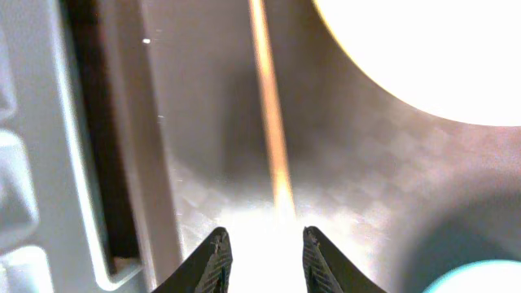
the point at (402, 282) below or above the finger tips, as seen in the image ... below
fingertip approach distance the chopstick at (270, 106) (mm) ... 64
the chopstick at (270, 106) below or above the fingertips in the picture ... above
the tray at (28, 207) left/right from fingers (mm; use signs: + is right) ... -80
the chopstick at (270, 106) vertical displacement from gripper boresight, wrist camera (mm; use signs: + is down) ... -30
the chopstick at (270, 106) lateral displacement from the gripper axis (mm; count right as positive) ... 5
